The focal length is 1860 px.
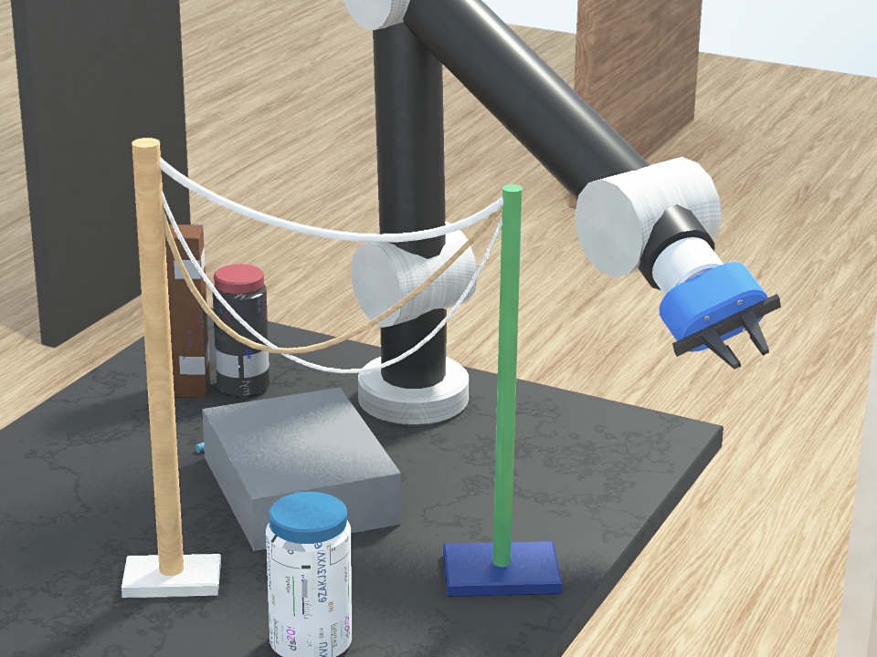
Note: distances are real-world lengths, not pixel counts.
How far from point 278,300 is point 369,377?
2434mm

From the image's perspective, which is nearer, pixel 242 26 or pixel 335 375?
pixel 335 375

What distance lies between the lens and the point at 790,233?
4.98 m

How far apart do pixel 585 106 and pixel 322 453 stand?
44.5 cm

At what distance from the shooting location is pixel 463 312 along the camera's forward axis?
4.50 metres

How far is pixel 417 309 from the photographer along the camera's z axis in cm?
205.2

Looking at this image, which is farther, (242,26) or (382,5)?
(242,26)

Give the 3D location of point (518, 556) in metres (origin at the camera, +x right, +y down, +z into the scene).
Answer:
(0.079, 0.224, 1.830)

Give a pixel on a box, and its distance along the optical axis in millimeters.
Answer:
[300, 459], 1907 millimeters

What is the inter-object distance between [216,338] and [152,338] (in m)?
0.46

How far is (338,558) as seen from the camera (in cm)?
164.9

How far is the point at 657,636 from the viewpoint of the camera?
3268 mm

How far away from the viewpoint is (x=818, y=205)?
5161 millimetres

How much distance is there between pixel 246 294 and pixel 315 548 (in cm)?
53.9

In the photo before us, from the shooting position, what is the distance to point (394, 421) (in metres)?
2.10

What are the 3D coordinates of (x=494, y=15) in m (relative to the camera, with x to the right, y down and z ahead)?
(0.057, -0.320, 1.904)

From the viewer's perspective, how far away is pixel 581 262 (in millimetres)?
4782

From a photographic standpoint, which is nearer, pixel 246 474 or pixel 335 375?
pixel 246 474
